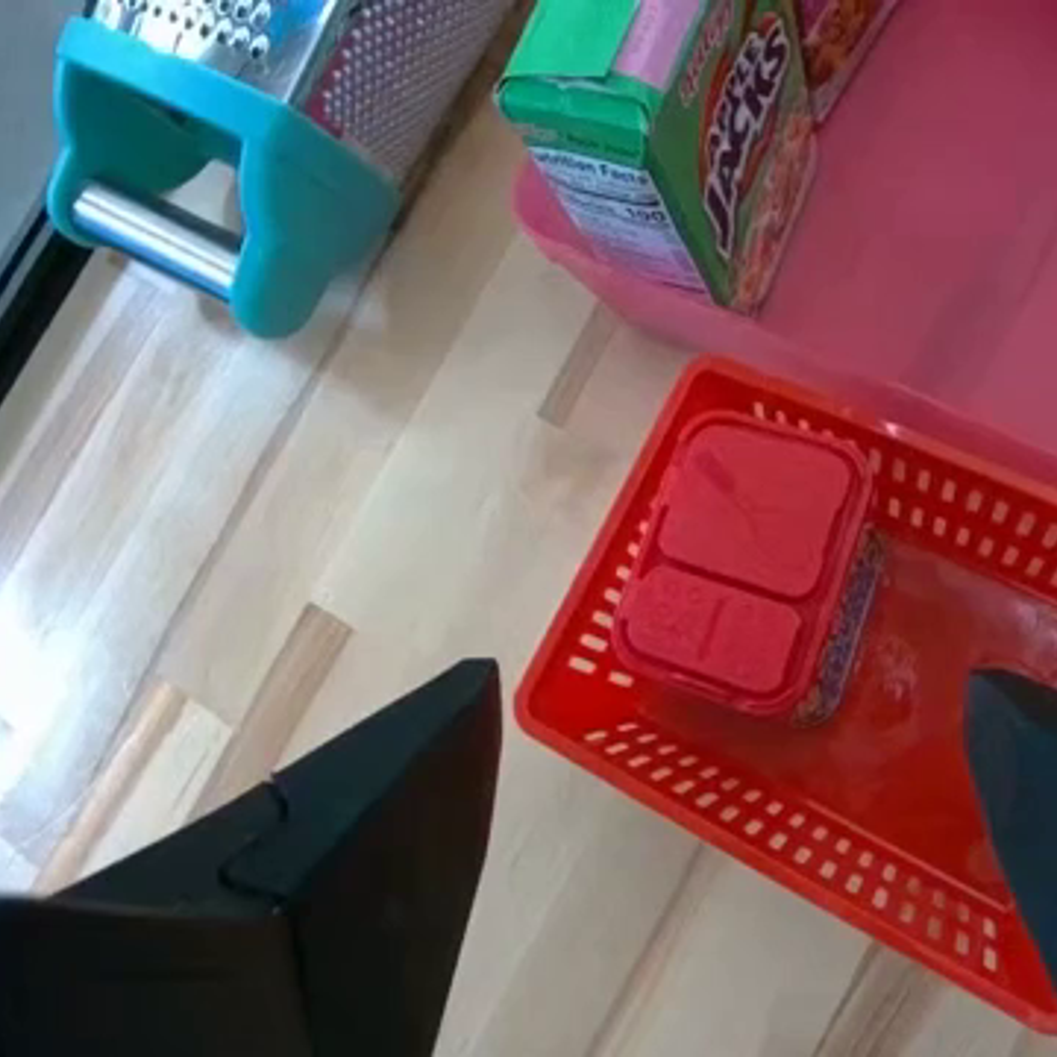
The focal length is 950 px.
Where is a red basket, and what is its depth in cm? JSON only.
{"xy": [838, 803], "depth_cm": 27.8}
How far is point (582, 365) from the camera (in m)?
0.333
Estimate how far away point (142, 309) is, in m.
0.393
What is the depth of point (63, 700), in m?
0.360
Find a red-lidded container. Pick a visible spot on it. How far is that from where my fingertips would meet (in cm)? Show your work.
Where the fingertips would meet: pixel (736, 704), depth ≈ 11.0 cm
Red-lidded container: pixel (761, 503), depth ≈ 21.7 cm
Ahead = object depth − fingertip depth = 21.7 − 11.0 = 10.7 cm
Right of the fingertips ≈ 1.6 cm
Down from the fingertips ≈ -2.7 cm
Distance = √(ahead² + right² + down²) = √(10.7² + 1.6² + (-2.7)²) = 11.2 cm
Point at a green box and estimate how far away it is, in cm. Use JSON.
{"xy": [662, 115], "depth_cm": 20.9}
